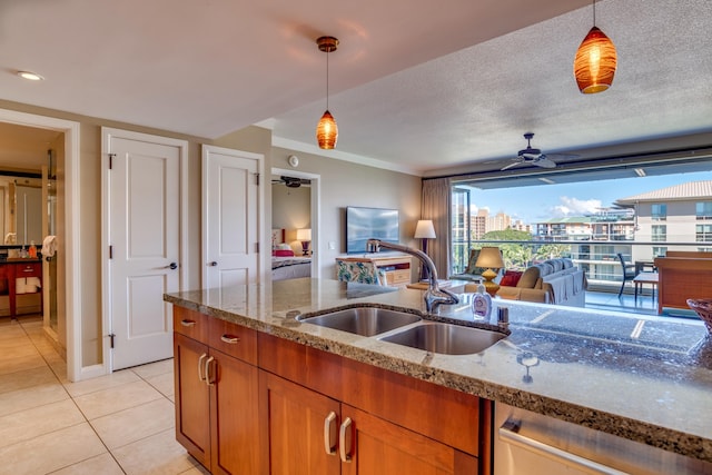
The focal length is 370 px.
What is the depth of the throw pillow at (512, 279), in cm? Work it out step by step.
Opposite edges: (499, 284), (522, 271)
True size ≈ 30.3 cm
Apparent size = √((522 − 499)² + (284 − 271)²) = 26 px
Distance from the camera = focal length × true size / apparent size = 370 × 30.3 / 26 = 431.2 cm
